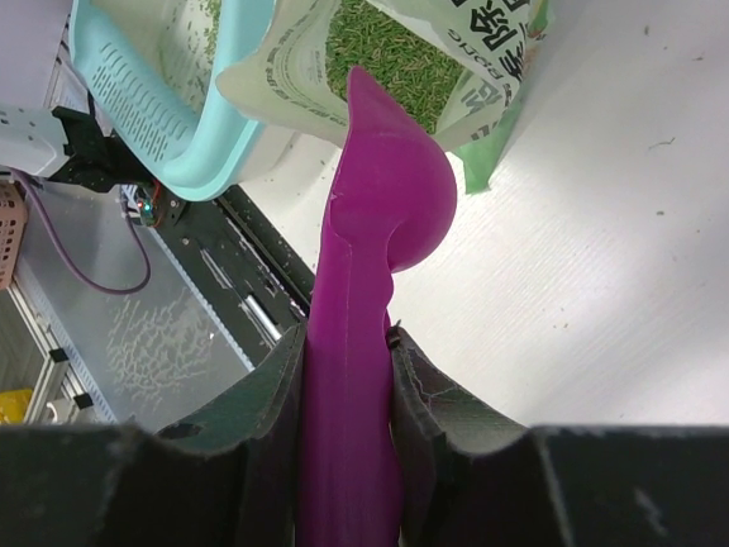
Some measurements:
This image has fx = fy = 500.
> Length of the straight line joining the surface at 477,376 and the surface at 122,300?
592 mm
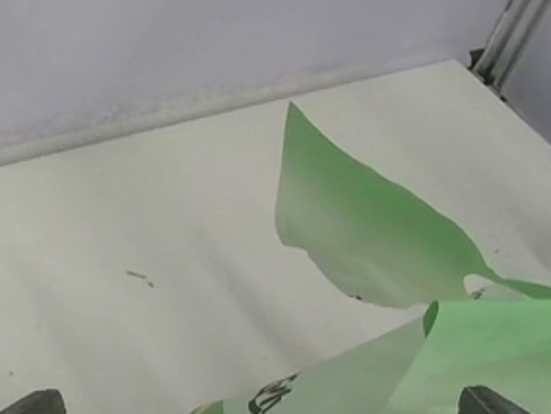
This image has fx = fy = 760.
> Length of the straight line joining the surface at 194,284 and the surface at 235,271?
36 mm
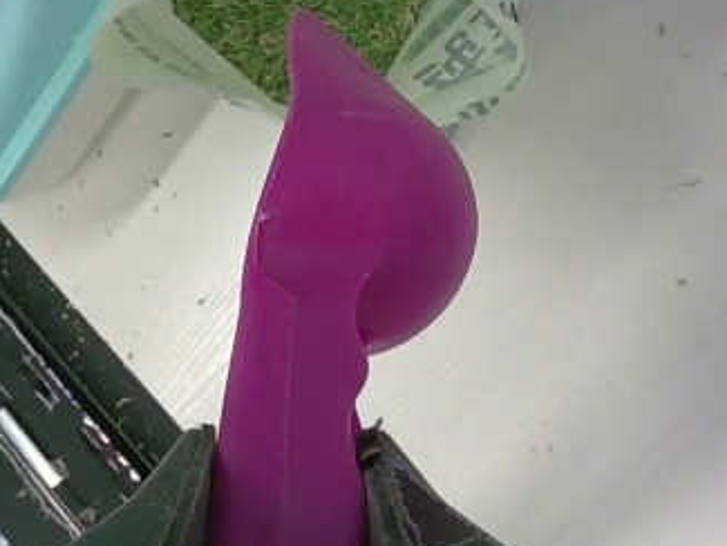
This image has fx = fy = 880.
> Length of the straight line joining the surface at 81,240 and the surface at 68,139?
67 mm
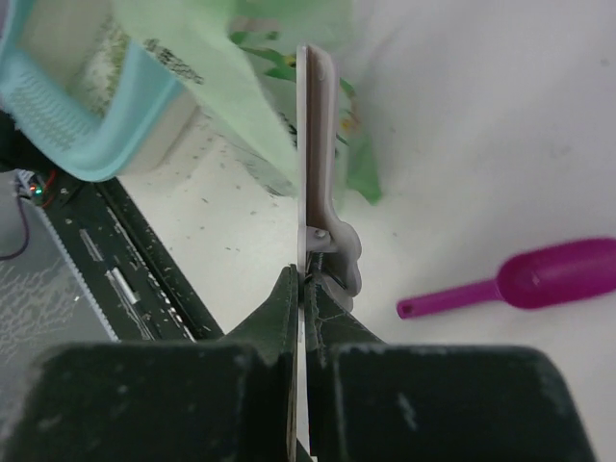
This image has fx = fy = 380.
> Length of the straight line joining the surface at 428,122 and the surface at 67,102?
514 mm
